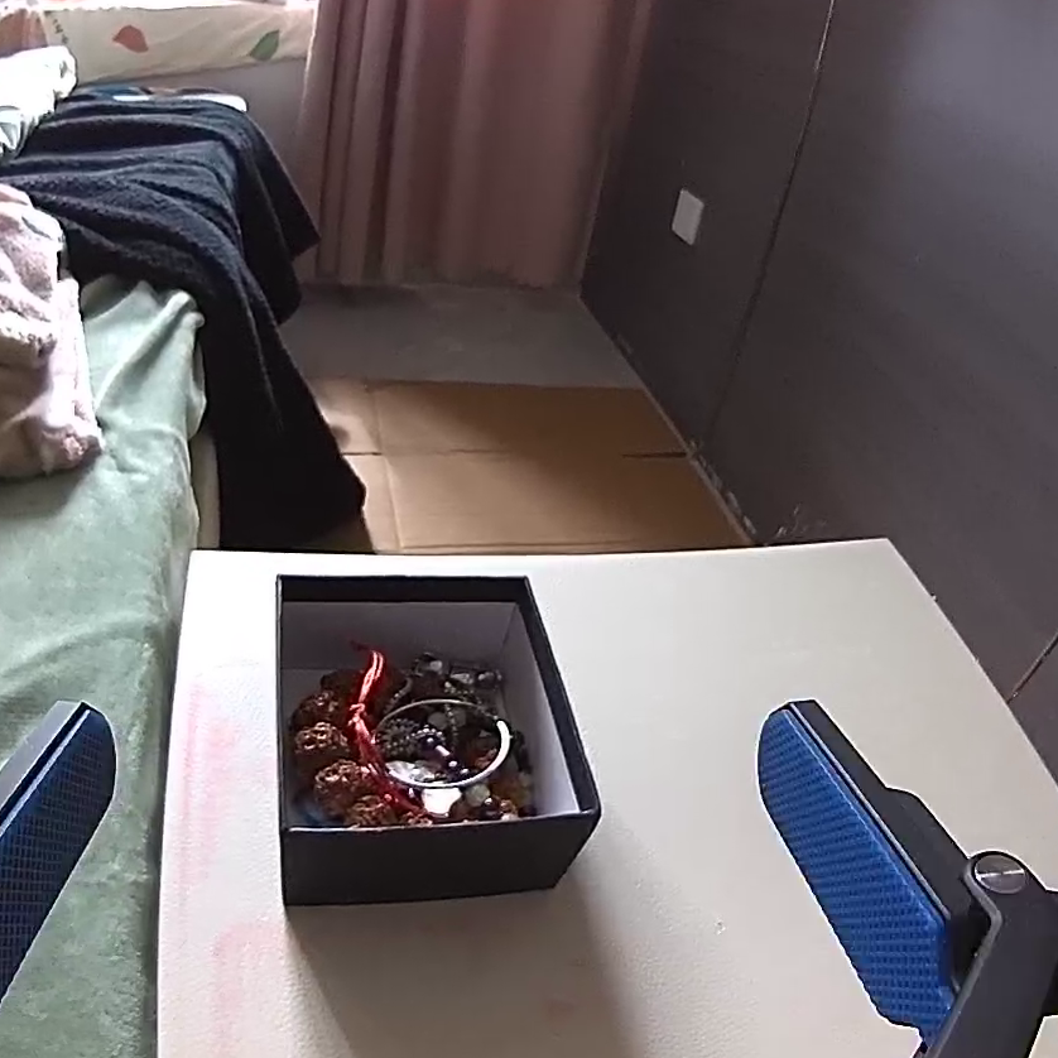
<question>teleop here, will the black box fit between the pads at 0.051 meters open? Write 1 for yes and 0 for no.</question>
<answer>0</answer>
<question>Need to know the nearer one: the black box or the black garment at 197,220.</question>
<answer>the black box</answer>
